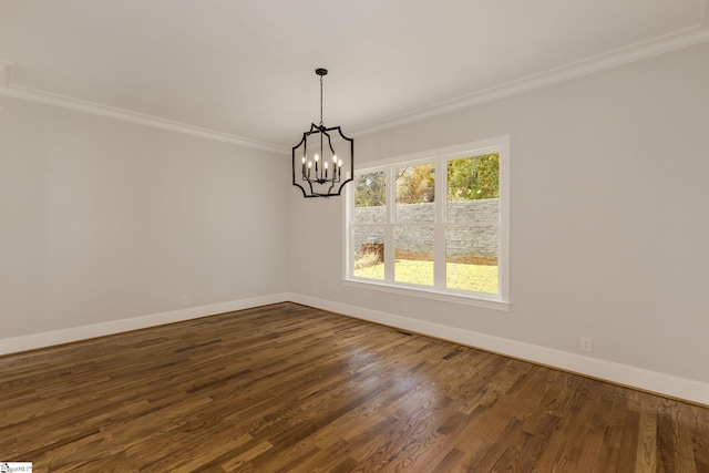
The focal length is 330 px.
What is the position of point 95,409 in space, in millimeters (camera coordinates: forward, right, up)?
(2459, -1942, -1297)

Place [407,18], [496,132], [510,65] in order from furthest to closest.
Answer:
[496,132] > [510,65] > [407,18]

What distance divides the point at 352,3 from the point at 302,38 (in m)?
0.55

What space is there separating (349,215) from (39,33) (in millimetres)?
3825

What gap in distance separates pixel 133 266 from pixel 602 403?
5.32 meters

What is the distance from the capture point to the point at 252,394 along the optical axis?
8.82ft

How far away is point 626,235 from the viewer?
2861mm

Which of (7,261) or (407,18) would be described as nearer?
(407,18)

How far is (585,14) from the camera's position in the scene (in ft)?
7.75

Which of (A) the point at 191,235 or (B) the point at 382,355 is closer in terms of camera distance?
(B) the point at 382,355

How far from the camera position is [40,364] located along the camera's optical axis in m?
3.26

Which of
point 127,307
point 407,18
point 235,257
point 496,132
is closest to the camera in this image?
point 407,18

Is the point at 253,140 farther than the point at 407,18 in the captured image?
Yes

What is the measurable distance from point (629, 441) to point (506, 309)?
1543 millimetres

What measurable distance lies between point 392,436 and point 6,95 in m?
5.09

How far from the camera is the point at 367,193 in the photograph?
5055 millimetres

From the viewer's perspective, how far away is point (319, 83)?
3.44 meters

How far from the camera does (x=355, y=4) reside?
2.26 metres

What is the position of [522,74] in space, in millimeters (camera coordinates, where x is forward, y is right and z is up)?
(3244, 1662, 1602)

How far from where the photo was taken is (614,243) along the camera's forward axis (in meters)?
2.92

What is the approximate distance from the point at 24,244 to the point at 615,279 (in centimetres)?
604

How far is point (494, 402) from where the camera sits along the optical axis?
2561 mm

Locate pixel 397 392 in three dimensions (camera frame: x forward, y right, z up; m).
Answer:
(2.72, 0.35, -1.30)
